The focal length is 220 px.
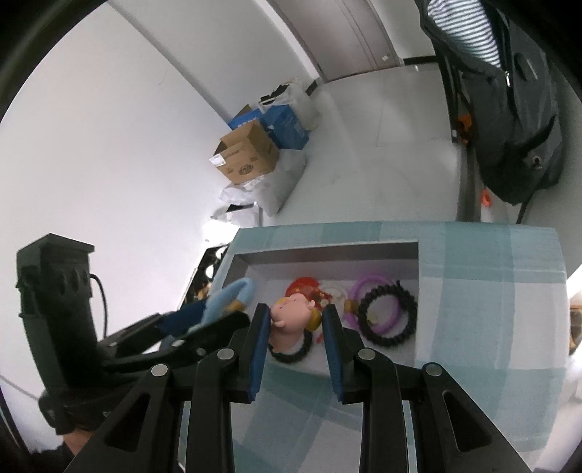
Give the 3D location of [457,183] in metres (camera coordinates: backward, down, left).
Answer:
(-0.632, -0.252, -0.584)

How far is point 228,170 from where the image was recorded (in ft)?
3.41

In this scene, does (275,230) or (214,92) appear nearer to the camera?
(275,230)

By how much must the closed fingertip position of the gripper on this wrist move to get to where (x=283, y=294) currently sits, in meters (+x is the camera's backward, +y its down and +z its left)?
(-0.119, 0.011, 0.016)

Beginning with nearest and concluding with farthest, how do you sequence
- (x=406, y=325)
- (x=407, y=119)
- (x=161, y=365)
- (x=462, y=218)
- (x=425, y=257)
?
(x=161, y=365), (x=406, y=325), (x=425, y=257), (x=462, y=218), (x=407, y=119)

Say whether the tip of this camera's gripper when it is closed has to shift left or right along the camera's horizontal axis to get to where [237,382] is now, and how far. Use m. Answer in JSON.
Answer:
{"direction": "left", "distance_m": 0.022}

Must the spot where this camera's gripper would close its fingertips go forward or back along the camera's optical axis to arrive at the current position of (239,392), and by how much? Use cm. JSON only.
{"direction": "back", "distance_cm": 6.5}

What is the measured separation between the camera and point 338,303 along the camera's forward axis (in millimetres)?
207

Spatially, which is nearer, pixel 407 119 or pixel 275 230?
pixel 275 230

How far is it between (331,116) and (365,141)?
516 millimetres

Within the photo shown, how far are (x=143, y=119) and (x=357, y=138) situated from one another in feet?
3.54

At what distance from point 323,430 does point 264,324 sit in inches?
5.32

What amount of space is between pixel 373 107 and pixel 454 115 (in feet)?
2.27

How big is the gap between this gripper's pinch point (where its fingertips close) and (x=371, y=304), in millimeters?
84

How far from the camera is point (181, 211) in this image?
965 mm

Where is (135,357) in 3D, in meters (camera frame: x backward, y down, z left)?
(-0.095, 0.061, 0.093)

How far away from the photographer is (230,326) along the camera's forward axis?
126 mm

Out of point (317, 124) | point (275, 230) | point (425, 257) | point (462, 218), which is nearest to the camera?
point (425, 257)

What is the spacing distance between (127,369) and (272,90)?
1858 millimetres

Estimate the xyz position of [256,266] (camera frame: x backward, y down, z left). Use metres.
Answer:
(-0.245, 0.015, 0.044)

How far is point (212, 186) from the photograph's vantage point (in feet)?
3.56

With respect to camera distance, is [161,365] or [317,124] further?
[317,124]

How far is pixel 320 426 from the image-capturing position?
6.02 inches

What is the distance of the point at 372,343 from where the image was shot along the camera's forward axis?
6.57 inches

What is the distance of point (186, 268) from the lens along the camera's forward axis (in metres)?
1.01

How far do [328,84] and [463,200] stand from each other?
6.516 ft

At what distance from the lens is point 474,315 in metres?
0.14
